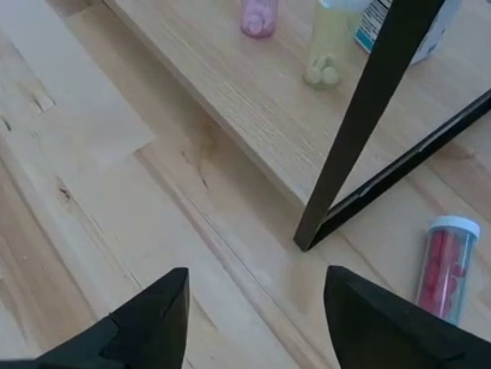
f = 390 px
- Would cropping away the left half of this picture keep the pink vial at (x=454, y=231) in view?
= yes
- If the camera panned left, would the pink vial's distance from the centre of the view grow?
= yes
